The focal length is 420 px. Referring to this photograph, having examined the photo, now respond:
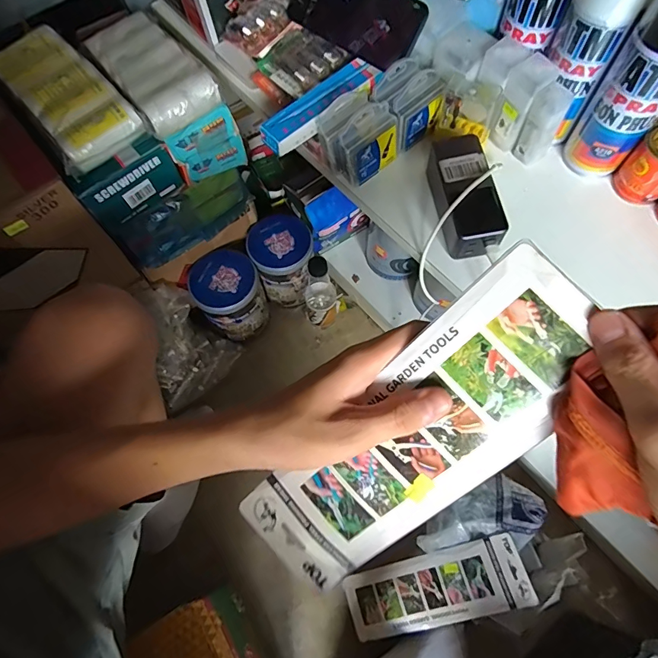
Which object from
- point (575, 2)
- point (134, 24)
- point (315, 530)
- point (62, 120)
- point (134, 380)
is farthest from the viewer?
point (134, 24)

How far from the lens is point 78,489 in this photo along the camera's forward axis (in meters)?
0.275

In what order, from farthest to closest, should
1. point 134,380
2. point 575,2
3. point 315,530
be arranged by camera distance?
point 575,2 → point 134,380 → point 315,530

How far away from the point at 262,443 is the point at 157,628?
395mm

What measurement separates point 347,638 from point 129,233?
0.674 metres

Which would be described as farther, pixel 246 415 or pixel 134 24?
pixel 134 24

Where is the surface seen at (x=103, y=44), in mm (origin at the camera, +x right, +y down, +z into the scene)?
(-298, -375, 556)

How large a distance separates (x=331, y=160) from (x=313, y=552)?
16.50 inches

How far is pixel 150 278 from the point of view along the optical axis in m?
0.676

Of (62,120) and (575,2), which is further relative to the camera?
(62,120)

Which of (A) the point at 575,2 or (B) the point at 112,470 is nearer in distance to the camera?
(B) the point at 112,470

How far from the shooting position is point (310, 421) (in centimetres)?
24.7

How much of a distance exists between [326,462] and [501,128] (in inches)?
17.82

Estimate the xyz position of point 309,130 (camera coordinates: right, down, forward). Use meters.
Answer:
(-0.023, -0.232, 0.493)

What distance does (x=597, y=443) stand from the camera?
204mm

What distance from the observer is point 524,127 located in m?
0.477

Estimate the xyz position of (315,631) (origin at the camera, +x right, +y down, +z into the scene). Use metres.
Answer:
(-0.021, 0.462, 0.643)

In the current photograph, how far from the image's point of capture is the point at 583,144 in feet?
1.546

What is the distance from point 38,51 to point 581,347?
0.663 meters

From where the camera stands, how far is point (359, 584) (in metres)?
0.652

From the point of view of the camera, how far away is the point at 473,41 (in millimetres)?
468

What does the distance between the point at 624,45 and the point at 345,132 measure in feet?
0.897

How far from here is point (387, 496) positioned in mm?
275
